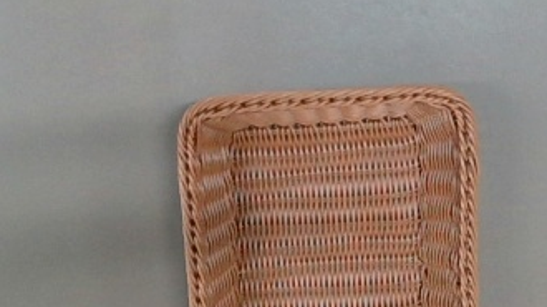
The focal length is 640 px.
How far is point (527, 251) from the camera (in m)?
0.60
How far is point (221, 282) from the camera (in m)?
0.56
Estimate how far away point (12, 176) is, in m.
0.58
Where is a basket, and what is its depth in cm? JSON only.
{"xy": [332, 201], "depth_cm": 58.1}
